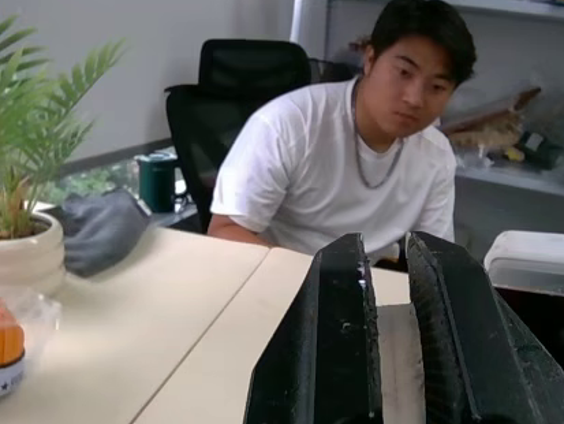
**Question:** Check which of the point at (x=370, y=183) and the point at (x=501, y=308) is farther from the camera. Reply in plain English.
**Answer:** When the point at (x=370, y=183) and the point at (x=501, y=308) are compared by camera distance, the farther is the point at (x=370, y=183).

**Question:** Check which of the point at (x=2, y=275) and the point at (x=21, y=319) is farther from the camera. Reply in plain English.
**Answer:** When the point at (x=2, y=275) and the point at (x=21, y=319) are compared by camera distance, the farther is the point at (x=2, y=275).

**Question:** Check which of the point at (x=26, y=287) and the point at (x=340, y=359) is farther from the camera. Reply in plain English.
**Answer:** When the point at (x=26, y=287) and the point at (x=340, y=359) are compared by camera distance, the farther is the point at (x=26, y=287).

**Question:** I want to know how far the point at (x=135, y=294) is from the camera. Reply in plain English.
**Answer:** The distance between the lens and the point at (x=135, y=294) is 583 millimetres.

